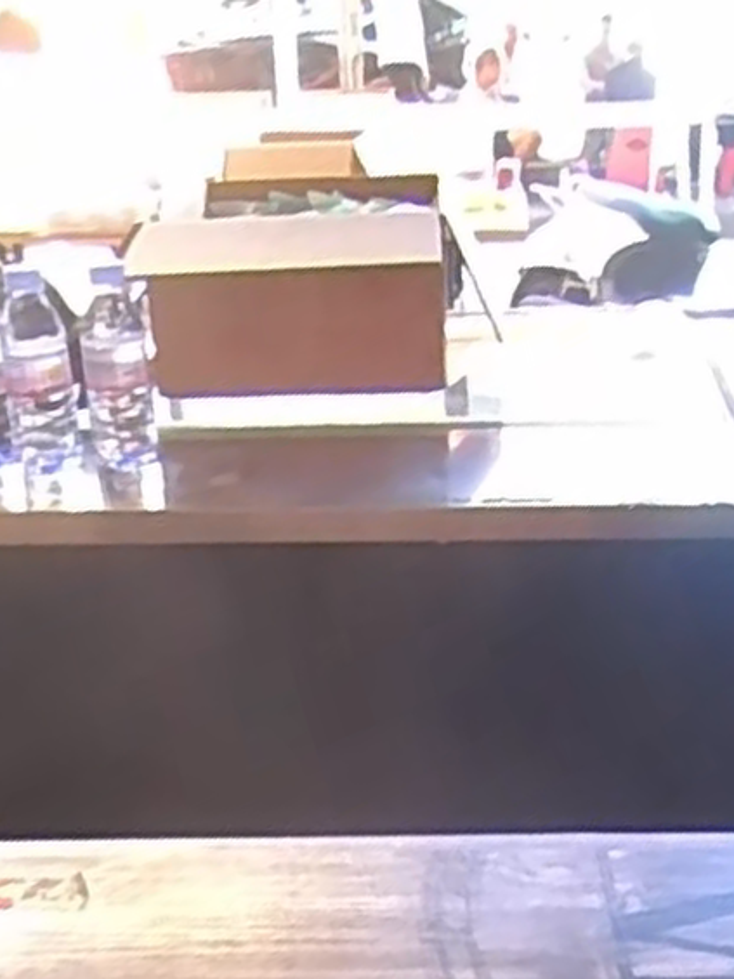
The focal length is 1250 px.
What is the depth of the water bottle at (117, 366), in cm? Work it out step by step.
Opposite edges: (104, 265), (129, 471)
True span ≈ 18.7 cm
Span in the image = √((129 − 104)² + (471 − 265)²) = 208 px
Distance from the camera = focal length × true span ÷ span in the image = 1250 × 18.7 ÷ 208 = 112.4 cm
